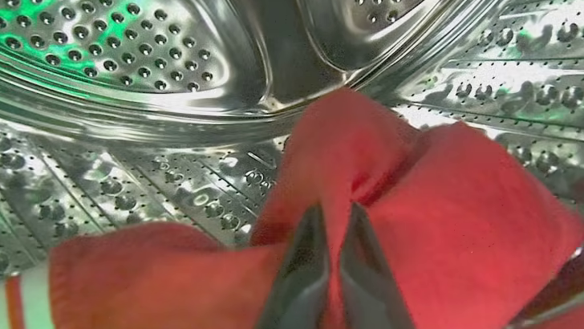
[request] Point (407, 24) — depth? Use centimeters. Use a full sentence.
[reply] The distance from the camera to point (407, 24) is 34.7 cm.
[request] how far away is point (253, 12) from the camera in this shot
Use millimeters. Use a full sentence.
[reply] Along the camera's viewing axis, point (253, 12) is 324 mm out.
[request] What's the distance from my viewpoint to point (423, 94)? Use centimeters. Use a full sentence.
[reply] The z-distance from the camera to point (423, 94) is 35.2 cm.
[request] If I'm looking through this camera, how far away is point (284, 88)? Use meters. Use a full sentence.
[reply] The camera is separated from point (284, 88) by 0.381 m.
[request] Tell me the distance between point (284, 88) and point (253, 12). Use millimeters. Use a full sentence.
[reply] The distance separating point (284, 88) and point (253, 12) is roughly 78 mm.
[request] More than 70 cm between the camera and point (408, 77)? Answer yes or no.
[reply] No.
